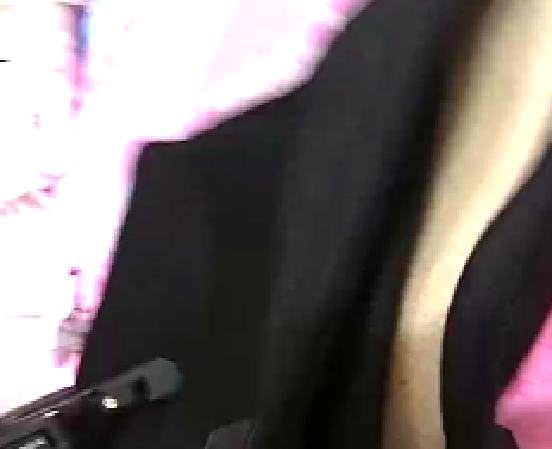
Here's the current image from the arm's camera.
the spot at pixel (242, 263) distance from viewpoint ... 0.26 meters
